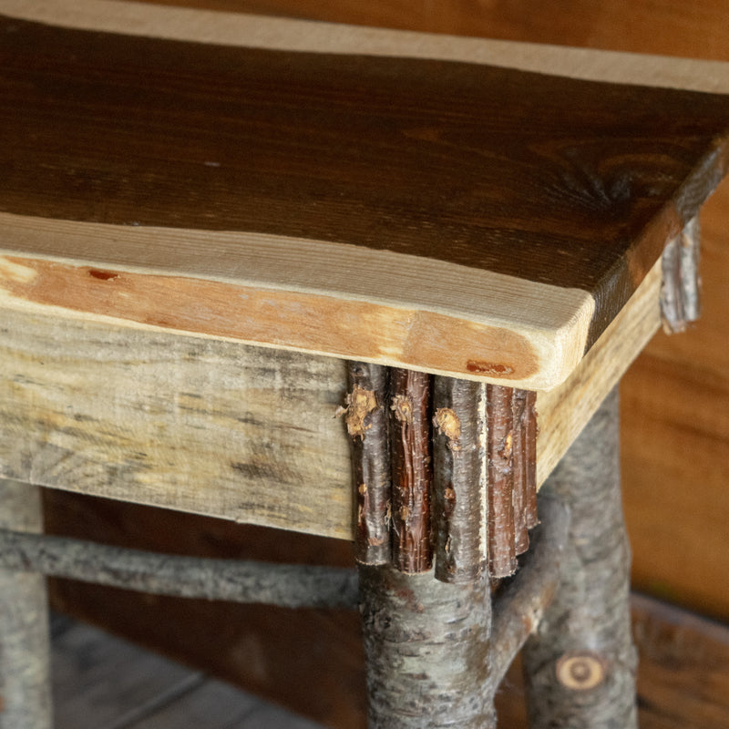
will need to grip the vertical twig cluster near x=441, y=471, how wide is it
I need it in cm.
10.7 cm
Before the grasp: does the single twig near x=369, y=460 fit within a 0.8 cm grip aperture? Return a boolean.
false
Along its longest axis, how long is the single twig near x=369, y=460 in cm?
10.9 cm
